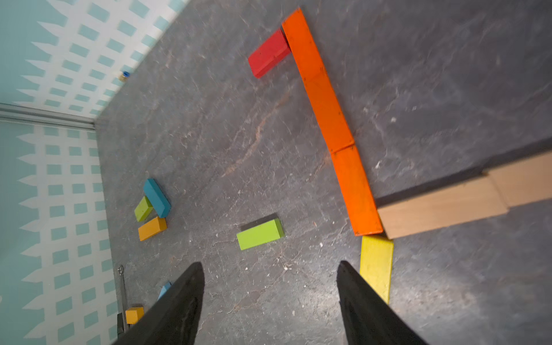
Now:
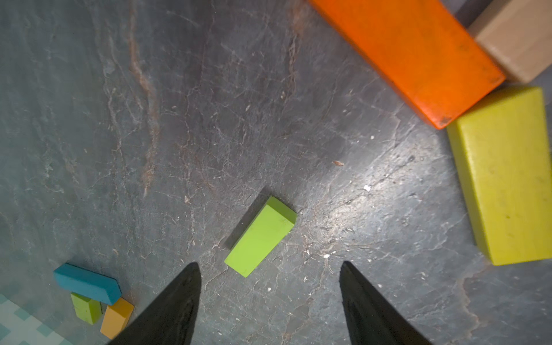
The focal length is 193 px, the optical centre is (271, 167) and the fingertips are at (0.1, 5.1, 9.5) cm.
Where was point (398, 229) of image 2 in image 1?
[325, 276]
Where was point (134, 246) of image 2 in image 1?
[196, 195]
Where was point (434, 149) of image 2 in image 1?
[355, 246]
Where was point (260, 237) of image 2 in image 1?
[260, 234]
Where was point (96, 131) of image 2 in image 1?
[223, 137]
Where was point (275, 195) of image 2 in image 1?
[279, 219]
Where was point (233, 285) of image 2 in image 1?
[230, 253]
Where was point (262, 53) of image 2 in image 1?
[308, 160]
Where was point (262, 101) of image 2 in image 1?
[298, 176]
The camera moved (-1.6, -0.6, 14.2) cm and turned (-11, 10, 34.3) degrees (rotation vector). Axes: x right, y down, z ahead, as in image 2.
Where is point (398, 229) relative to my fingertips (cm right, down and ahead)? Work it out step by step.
Same point in image 1: (325, 276)
Lens distortion: small, but non-square pixels can throw off triangulation
Depth by eye ≈ 13.7 cm
Right of the camera ≈ 9.1 cm
Down from the camera ≈ 4.1 cm
From the fingertips = (right, down, depth) - fingertips = (9.1, 4.1, 13.7) - (0.1, 5.1, 9.5) = (9.0, -1.0, 4.2) cm
Would closing now pinch that exact spot? no
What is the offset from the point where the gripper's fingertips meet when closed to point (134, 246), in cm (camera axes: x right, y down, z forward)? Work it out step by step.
Same point in image 1: (196, 195)
Lens distortion: small
Corrected for the turn = (196, 195) rotated by (11, -10, -34.3) degrees = (179, 210)
Parallax in x = 179 - 134 = 45 px
Pixels from centre = 179 - 271 = -92 px
Depth = (focal length × move right - pixels from centre × move ahead) / parallax = (193 × (-1.6) - (-92) × 14.2) / 45 = (-308.8 - (-1306.4)) / 45 = 997.6 / 45 = 22.2 cm
Right of the camera ≈ -15.8 cm
Down from the camera ≈ 8.5 cm
From the fingertips = (right, down, depth) - fingertips = (-15.8, 8.5, 22.2) - (0.1, 5.1, 9.5) = (-15.9, 3.4, 12.7) cm
Would closing now pinch that exact spot? no
